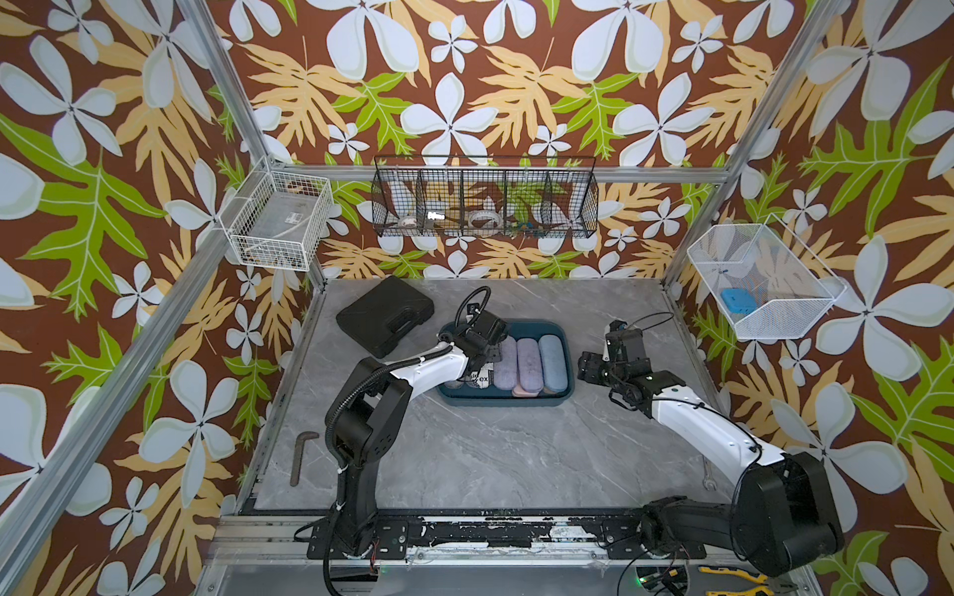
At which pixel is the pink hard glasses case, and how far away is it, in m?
(518, 391), 0.935 m
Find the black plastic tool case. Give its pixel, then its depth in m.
(384, 313), 1.070 m
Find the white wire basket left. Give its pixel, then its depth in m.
(277, 219), 0.864 m
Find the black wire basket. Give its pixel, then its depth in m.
(421, 195), 0.978 m
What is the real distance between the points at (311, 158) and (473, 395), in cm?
73.6
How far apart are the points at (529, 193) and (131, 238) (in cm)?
82.5
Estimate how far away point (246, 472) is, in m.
0.883
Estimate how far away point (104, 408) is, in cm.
50.1
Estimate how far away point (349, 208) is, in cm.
105.0
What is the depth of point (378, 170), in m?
0.921
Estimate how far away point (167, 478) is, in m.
0.645
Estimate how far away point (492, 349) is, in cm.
88.0
